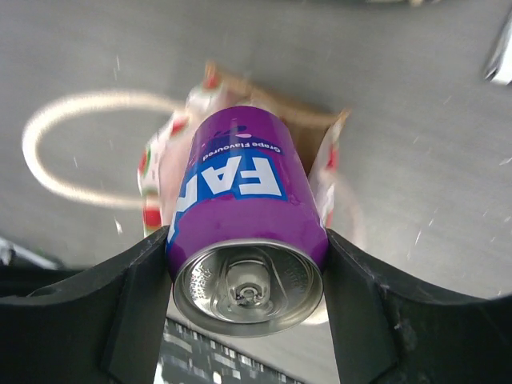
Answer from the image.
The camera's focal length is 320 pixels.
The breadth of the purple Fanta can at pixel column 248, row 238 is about 5.7 centimeters.
